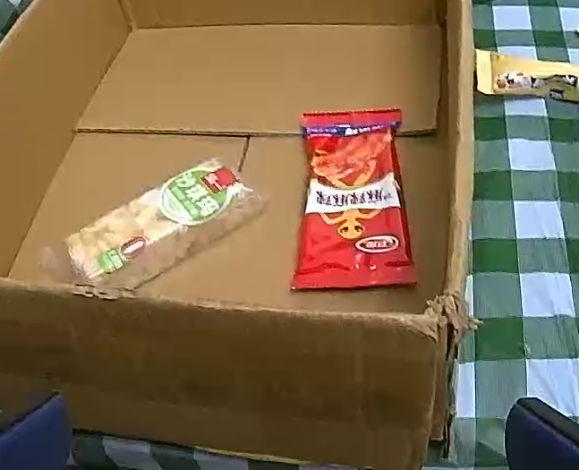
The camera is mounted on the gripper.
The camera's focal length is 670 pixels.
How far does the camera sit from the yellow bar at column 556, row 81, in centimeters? The depth of the yellow bar at column 556, row 81 is 44.4 cm.
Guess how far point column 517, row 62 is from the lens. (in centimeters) The range from the camera to point column 517, row 62 is 45.0 cm.
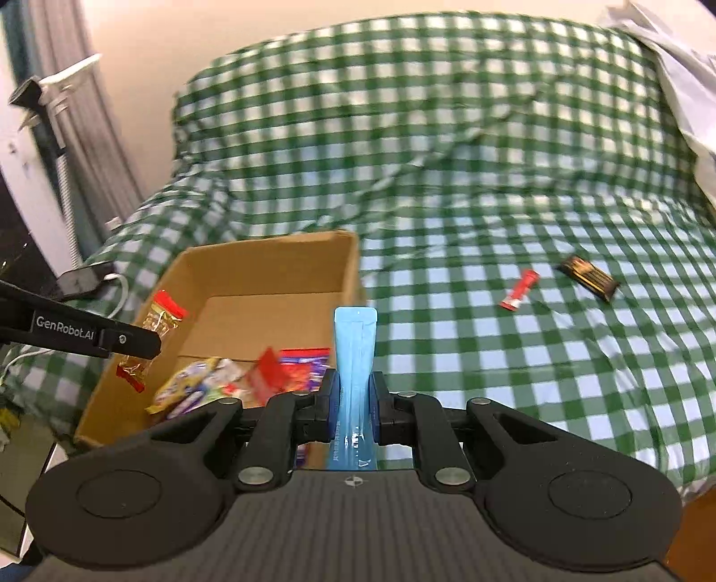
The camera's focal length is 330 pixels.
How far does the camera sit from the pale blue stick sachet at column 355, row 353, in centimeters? The depth of the pale blue stick sachet at column 355, row 353 is 14.7 cm.
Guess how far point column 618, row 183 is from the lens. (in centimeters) The range from the camera to point column 618, row 183 is 56.3 cm.
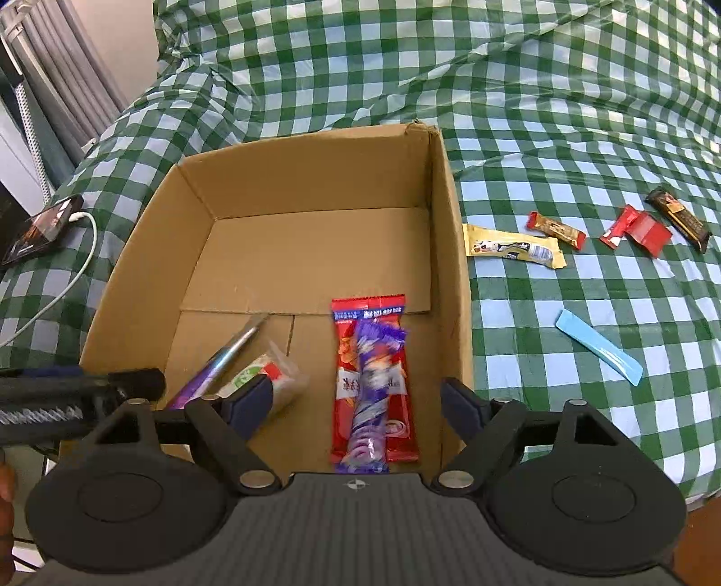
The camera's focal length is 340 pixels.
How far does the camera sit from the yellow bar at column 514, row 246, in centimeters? The depth of the yellow bar at column 514, row 246 is 30.3 cm.
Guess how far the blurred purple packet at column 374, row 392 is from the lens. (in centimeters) The range from the camera to the blurred purple packet at column 374, row 392 is 22.1 cm.
